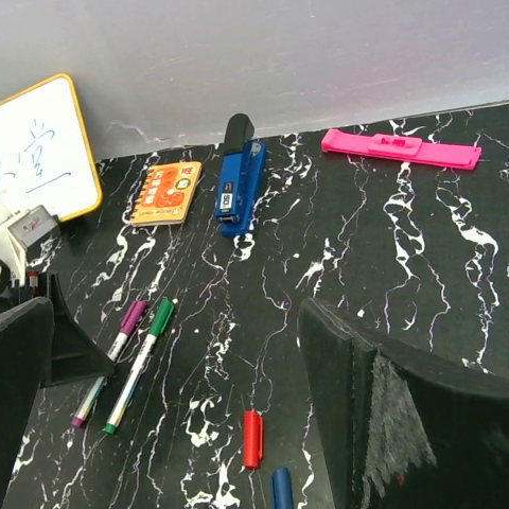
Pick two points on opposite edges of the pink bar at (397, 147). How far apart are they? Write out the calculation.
True size ≈ 15.7 cm
Edges: (324, 138), (478, 158)
Size in pixels = √((478 - 324)² + (158 - 138)²) = 155 px
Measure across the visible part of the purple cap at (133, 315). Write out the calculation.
True size ≈ 3.8 cm
Edges: (124, 333), (141, 302)
Size in pixels = √((141 - 124)² + (333 - 302)²) = 35 px
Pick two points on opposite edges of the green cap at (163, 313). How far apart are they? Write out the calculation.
True size ≈ 4.1 cm
Edges: (153, 335), (170, 300)
Size in pixels = √((170 - 153)² + (335 - 300)²) = 39 px
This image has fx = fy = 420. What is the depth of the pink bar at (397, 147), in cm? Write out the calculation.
Depth = focal length × true size / size in pixels = 420 × 15.7 / 155 = 42.5 cm
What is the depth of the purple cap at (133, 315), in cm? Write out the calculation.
Depth = focal length × true size / size in pixels = 420 × 3.8 / 35 = 45.6 cm
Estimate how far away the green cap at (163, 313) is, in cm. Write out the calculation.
Depth = focal length × true size / size in pixels = 420 × 4.1 / 39 = 44.2 cm
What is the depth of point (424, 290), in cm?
35.0
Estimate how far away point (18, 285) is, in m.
0.342
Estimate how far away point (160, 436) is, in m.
0.365
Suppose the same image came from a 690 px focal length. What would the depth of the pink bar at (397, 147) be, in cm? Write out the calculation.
Depth = focal length × true size / size in pixels = 690 × 15.7 / 155 = 69.9 cm
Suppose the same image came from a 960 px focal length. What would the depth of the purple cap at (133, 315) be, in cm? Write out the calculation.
Depth = focal length × true size / size in pixels = 960 × 3.8 / 35 = 104.2 cm
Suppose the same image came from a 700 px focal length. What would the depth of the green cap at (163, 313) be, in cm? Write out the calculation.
Depth = focal length × true size / size in pixels = 700 × 4.1 / 39 = 73.6 cm
